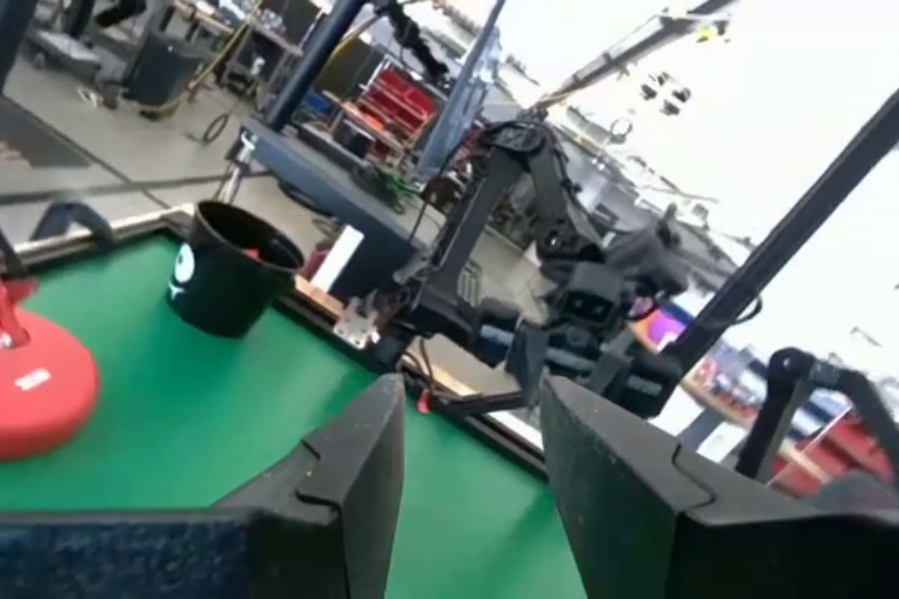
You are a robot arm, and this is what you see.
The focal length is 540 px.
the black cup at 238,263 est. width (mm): 121
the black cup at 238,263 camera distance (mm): 587
